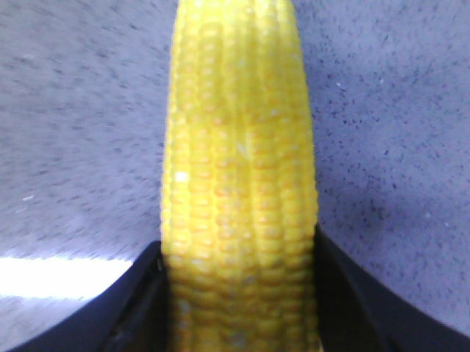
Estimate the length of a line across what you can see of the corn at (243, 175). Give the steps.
Physical size ≈ 4.3 cm
Edges: (162, 176), (314, 175)
Size in pixels = sqrt((314 - 162)^2 + (176 - 175)^2) = 152 px
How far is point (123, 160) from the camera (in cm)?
20.9
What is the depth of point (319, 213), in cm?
21.6
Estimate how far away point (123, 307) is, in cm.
7.2
